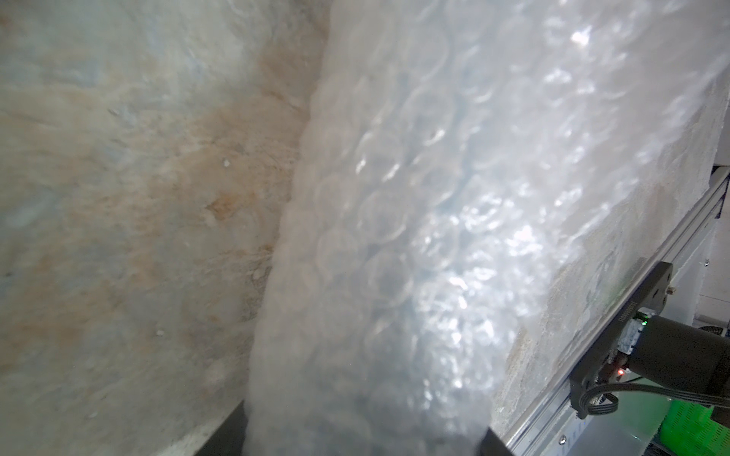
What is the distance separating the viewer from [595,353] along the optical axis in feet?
0.855

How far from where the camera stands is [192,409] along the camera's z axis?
8.5cm

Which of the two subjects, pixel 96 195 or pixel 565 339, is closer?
pixel 96 195

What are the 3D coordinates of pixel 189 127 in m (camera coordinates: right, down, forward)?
(-0.045, -0.027, 0.068)

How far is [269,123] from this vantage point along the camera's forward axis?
3.01 inches

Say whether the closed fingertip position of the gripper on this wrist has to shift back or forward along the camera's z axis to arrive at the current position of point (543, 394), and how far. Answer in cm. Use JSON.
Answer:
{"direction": "forward", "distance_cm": 14.2}

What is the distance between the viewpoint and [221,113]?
70 mm

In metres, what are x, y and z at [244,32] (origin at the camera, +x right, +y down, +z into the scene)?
(-0.030, -0.050, 0.068)

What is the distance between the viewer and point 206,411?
87 mm

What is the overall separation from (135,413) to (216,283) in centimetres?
4.4

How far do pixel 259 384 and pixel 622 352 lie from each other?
39.4cm

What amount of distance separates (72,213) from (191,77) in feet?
0.138

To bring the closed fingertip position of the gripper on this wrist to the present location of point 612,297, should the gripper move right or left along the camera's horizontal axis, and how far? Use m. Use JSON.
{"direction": "right", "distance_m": 0.268}

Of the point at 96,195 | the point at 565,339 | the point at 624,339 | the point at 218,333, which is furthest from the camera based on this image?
the point at 624,339

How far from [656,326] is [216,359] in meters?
0.416

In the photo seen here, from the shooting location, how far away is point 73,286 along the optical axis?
64 mm

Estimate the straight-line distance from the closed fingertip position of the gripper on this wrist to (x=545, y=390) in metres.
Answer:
0.241

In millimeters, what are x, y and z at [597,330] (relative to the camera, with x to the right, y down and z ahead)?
(249, 94, 264)

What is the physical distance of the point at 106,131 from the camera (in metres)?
0.061

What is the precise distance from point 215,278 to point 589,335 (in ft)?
1.133

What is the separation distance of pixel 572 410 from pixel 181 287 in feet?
1.271

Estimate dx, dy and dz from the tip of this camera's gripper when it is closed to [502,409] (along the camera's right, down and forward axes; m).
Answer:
(0.115, 0.082, 0.107)

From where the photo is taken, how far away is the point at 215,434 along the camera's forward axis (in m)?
0.066

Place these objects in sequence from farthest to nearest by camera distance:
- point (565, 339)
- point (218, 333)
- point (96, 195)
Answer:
point (565, 339)
point (218, 333)
point (96, 195)

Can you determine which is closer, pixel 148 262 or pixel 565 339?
pixel 148 262

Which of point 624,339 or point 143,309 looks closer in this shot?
point 143,309

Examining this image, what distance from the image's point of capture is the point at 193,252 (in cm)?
7.6
